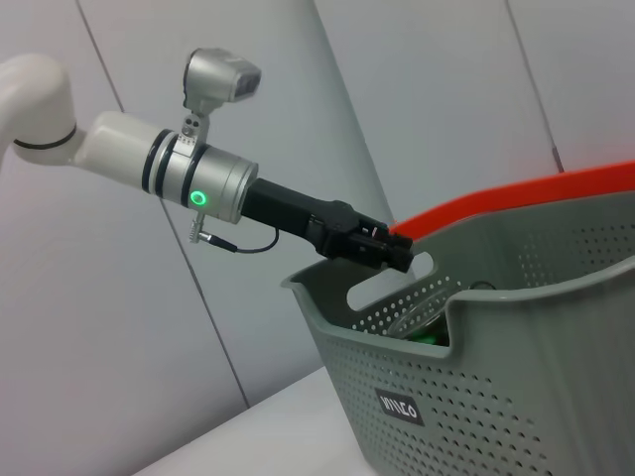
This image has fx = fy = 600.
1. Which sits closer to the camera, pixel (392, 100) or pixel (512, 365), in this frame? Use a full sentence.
Pixel (392, 100) and pixel (512, 365) differ in depth, and the closer of them is pixel (512, 365).
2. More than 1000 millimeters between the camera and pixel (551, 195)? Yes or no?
no
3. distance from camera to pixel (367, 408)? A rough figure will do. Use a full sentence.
Pixel (367, 408) appears at a camera distance of 482 millimeters.
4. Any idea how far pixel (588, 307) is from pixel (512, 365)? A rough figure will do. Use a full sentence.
The vector from pixel (588, 307) to pixel (512, 365) has a length of 54 millimeters.
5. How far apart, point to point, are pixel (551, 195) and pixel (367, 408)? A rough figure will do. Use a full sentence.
The Euclidean distance from pixel (551, 195) to pixel (367, 408) measures 269 millimeters.
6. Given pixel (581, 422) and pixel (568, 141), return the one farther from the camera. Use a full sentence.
Of pixel (581, 422) and pixel (568, 141), the more distant from the viewpoint is pixel (568, 141).
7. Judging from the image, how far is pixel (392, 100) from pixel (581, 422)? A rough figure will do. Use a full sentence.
The Euclidean distance from pixel (392, 100) to pixel (581, 422) measures 596 millimeters.
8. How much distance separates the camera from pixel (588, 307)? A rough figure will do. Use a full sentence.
Along the camera's viewing axis, pixel (588, 307) is 263 millimeters out.
